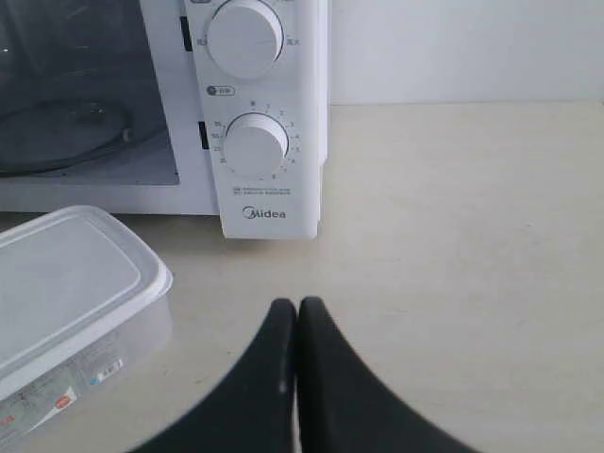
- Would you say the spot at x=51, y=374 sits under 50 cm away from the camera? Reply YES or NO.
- YES.
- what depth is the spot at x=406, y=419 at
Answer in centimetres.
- ~7 cm.
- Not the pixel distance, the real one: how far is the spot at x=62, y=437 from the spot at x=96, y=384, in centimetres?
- ~4 cm.
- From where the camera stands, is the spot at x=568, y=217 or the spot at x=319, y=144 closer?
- The spot at x=319, y=144.
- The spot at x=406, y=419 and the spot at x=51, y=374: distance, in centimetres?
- ~28 cm.
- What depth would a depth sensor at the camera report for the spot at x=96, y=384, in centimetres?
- ~31 cm.
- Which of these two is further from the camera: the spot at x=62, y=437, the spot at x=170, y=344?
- The spot at x=170, y=344.
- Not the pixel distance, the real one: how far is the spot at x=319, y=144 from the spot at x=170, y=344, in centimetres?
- ~19 cm.
